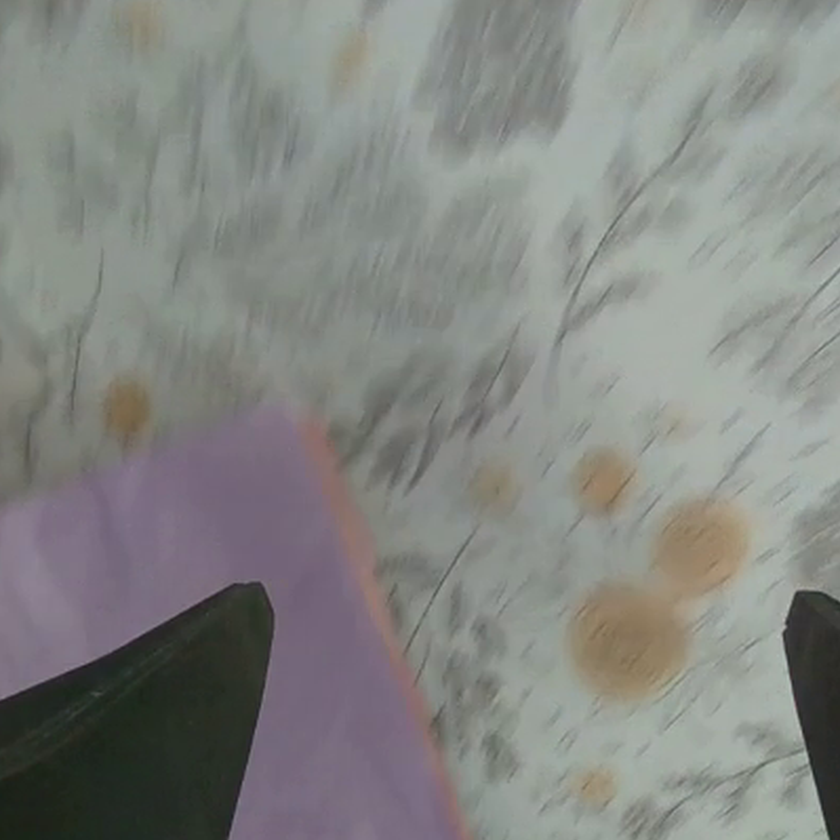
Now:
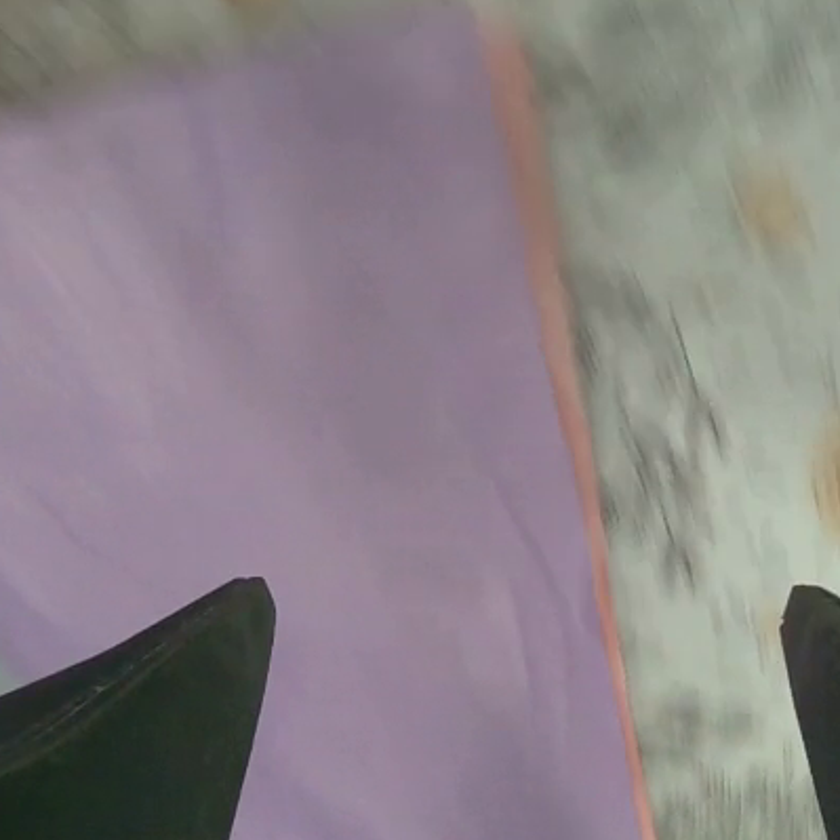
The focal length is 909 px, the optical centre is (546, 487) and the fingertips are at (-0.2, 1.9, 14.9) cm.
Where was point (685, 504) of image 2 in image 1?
[492, 709]
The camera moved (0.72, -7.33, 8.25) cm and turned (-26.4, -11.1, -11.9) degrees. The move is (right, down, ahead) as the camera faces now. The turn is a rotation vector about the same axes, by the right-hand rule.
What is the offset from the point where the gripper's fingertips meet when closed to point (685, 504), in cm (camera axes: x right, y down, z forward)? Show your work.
Match in image 1: (492, 709)
Lens distortion: small
Without the rotation = (492, 709) rotated by (26.4, 11.1, 11.9) degrees = (670, 287)
Shift in y = 287 - 504 = -217 px
Pixels from centre = 287 - 487 = -200 px
Depth = (focal length · move down - pixels from centre · move ahead) / shift = (909 · (-7.33) - (-200) · 8.25) / (-217) = (-6662.97 - (-1650)) / (-217) = -5012.97 / (-217) = 23.1 cm
Right of the camera = (x - centre x) · depth / focal length = (685 - 546) · 23.1 / 909 = 3.5 cm
Down from the camera = (y - centre y) · depth / focal length = (504 - 487) · 23.1 / 909 = 0.4 cm
Offset = (right, down, depth) - fingertips = (3.5, 0.4, 23.1) - (-0.2, 1.9, 14.9) = (3.7, -1.5, 8.2) cm
Between the fingers? no
